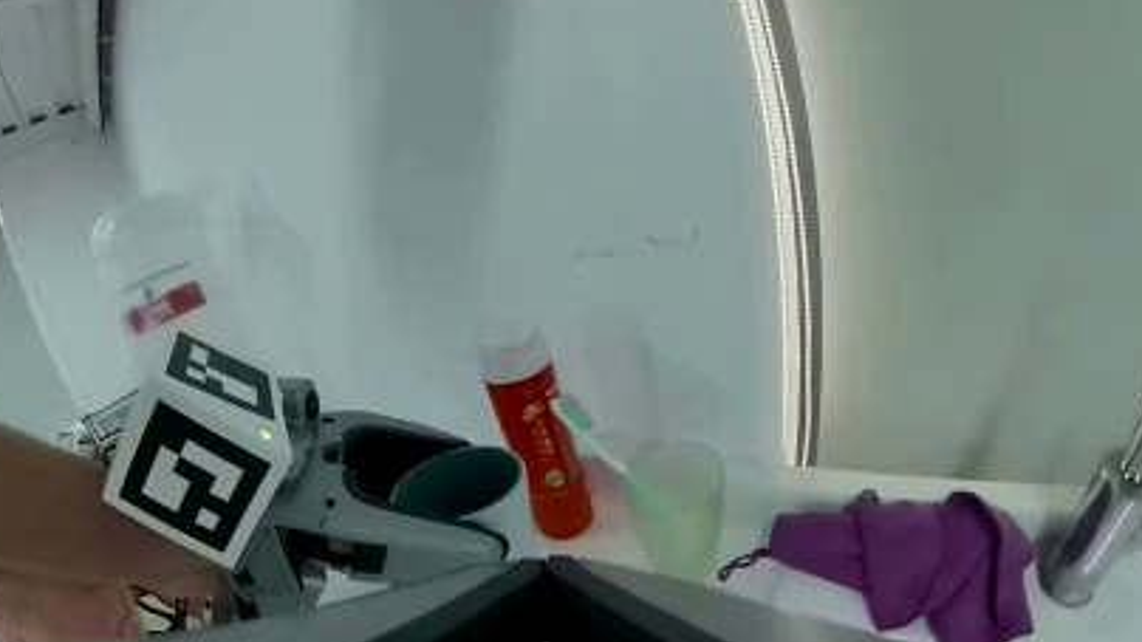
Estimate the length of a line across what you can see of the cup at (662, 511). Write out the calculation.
Physical size ≈ 6.8 cm
Opposite edges: (631, 511), (719, 511)
Apparent size = 719 - 631 = 88 px
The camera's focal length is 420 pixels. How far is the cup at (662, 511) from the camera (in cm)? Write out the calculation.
Depth = focal length · physical size / apparent size = 420 · 6.8 / 88 = 32.5 cm
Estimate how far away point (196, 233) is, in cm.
76.8
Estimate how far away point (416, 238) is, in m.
0.52
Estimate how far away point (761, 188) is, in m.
0.28
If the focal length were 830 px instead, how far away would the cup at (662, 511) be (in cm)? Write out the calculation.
Depth = focal length · physical size / apparent size = 830 · 6.8 / 88 = 64.1 cm
